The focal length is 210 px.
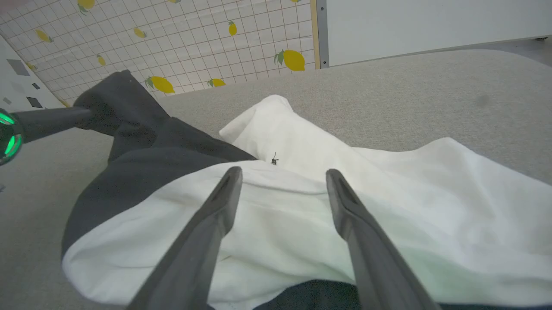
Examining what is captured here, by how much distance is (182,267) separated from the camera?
5.8 cm

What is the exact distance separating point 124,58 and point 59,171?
0.77 meters

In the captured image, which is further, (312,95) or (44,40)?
(44,40)

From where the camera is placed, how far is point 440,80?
27.1 centimetres

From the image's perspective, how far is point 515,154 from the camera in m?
0.17

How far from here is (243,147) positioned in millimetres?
211

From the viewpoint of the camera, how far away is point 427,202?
0.470ft

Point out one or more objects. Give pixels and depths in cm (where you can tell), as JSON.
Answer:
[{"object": "white cloth", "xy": [387, 206]}, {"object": "lemon-patterned tiled wall", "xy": [194, 38], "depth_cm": 78.6}]

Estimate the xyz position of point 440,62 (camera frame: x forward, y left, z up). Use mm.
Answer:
(313, -248, 140)

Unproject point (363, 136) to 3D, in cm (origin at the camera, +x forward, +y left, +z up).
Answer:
(21.4, -8.8, 1.8)

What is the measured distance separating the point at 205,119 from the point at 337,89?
18.9 centimetres

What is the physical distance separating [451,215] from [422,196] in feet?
0.06

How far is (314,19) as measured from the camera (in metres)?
0.72

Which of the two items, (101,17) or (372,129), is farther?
(101,17)

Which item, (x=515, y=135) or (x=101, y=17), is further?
(x=101, y=17)

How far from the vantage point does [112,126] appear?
0.22m

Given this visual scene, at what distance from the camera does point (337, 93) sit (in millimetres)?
287

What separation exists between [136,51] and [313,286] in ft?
3.37
